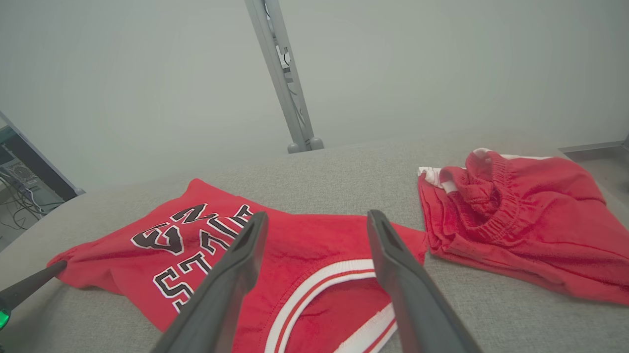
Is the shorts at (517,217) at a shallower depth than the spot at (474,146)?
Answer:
Yes.
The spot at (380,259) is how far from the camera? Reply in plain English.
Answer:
Looking through the camera, the spot at (380,259) is about 8.7 cm away.
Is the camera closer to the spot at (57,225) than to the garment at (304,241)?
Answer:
No.
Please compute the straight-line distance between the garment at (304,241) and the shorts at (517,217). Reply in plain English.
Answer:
The straight-line distance between the garment at (304,241) and the shorts at (517,217) is 18.4 cm.
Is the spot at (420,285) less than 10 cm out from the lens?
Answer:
Yes.
